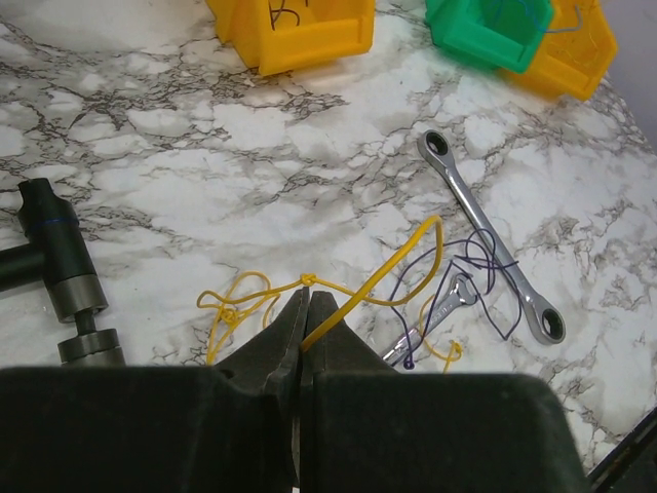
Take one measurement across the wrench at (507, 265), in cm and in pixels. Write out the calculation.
Physical size ~ 22.8 cm
Edge pixels: (423, 136), (558, 342)
Apparent size = sqrt((558 - 423)**2 + (342 - 136)**2) = 246 px
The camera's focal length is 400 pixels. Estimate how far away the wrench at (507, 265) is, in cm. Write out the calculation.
Depth = focal length * physical size / apparent size = 400 * 22.8 / 246 = 37.1 cm
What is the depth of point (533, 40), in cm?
45.6
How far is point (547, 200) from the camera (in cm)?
45.3
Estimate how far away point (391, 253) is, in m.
0.328
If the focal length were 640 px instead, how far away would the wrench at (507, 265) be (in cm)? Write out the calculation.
Depth = focal length * physical size / apparent size = 640 * 22.8 / 246 = 59.3 cm
